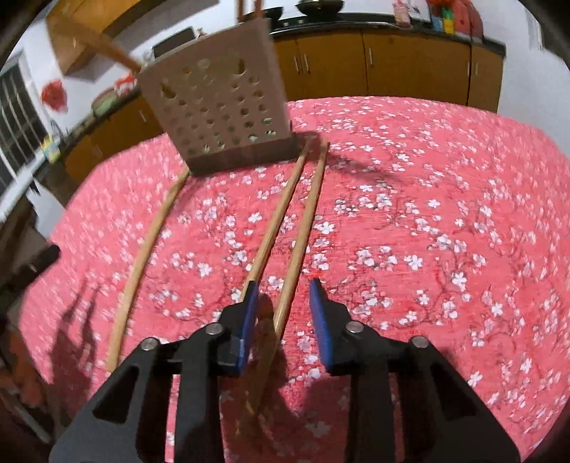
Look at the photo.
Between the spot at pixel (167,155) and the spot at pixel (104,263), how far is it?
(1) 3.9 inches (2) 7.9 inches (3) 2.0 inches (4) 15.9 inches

(2)

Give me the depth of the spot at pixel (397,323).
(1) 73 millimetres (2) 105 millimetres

(2)

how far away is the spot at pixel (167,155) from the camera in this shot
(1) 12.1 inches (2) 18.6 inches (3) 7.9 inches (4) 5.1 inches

(1)

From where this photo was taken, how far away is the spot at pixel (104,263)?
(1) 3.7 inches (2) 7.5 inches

(2)

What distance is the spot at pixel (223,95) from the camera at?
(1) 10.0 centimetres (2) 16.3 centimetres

(2)

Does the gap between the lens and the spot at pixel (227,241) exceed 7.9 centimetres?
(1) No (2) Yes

(2)

